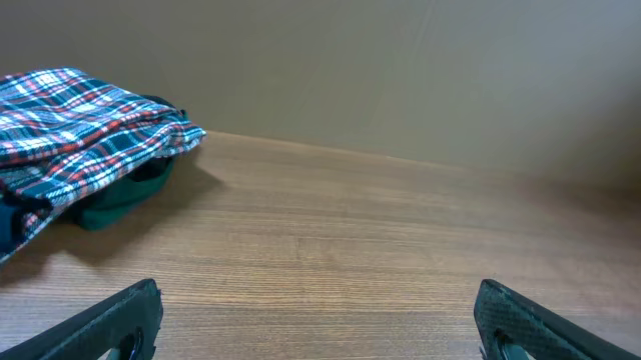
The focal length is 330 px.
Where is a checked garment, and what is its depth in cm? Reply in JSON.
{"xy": [81, 120], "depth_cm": 37.7}
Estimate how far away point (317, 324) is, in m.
0.289
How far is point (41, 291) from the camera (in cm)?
25.7
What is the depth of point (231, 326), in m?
0.269
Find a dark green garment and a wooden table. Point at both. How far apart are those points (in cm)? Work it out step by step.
Dark green garment: pixel (125, 195), depth ≈ 34.4 cm
Wooden table: pixel (351, 251), depth ≈ 38.6 cm
Offset in the image plane ≈ 25.3 cm
Depth offset = 38.6 − 34.4 = 4.2 cm
Total distance = √(offset in the image plane² + depth offset²) = √(25.3² + 4.2²) = 25.6 cm
